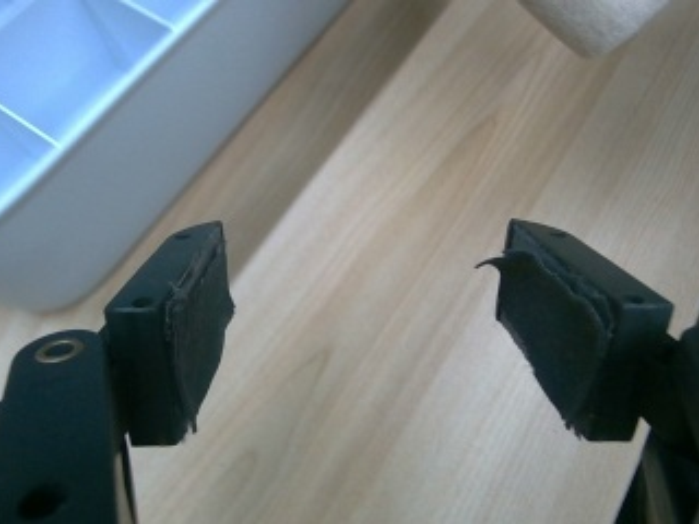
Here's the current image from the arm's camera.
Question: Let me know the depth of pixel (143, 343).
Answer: around 70 mm

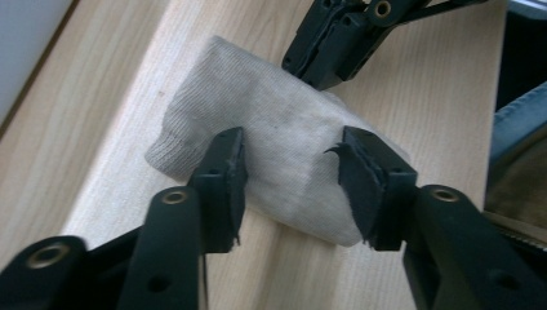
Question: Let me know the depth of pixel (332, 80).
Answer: around 113 mm

